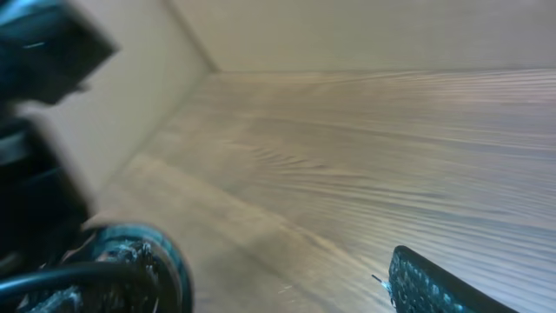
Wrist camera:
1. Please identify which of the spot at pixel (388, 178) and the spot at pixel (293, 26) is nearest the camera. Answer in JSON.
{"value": "spot at pixel (388, 178)"}
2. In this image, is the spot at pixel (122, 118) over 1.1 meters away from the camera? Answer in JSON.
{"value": false}
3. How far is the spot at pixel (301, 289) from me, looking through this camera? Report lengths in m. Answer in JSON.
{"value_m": 0.383}
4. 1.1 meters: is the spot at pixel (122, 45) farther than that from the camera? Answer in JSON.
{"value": false}
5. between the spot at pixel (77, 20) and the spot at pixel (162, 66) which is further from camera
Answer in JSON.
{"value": "spot at pixel (162, 66)"}
